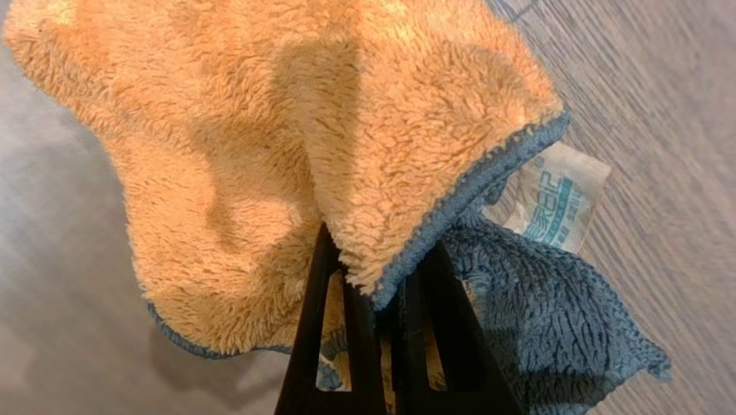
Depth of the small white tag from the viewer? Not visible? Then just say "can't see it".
25.4 centimeters

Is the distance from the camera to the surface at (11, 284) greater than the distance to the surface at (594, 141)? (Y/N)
N

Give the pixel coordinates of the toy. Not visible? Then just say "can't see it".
can't see it

